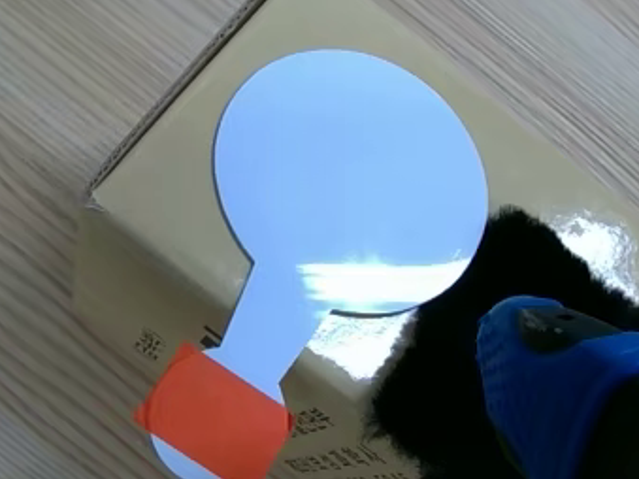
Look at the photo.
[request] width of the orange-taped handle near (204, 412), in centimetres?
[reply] 2.0 centimetres.
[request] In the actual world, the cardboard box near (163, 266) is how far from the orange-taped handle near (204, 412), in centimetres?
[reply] 3.4 centimetres.
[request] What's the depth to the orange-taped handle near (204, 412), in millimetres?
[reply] 158 millimetres.
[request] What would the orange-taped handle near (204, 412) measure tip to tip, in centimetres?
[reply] 3.0 centimetres.
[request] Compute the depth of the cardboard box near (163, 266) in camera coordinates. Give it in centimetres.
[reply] 16.6 centimetres.
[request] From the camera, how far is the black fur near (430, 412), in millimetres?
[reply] 169 millimetres.
